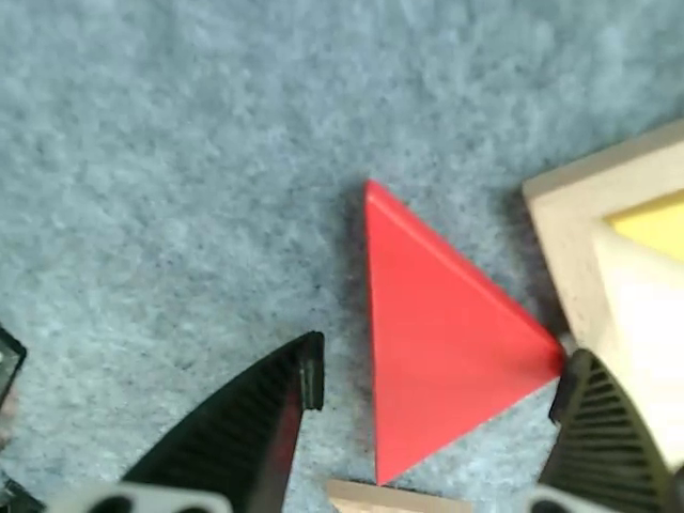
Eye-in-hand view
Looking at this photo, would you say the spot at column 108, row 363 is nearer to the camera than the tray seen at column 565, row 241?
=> Nope.
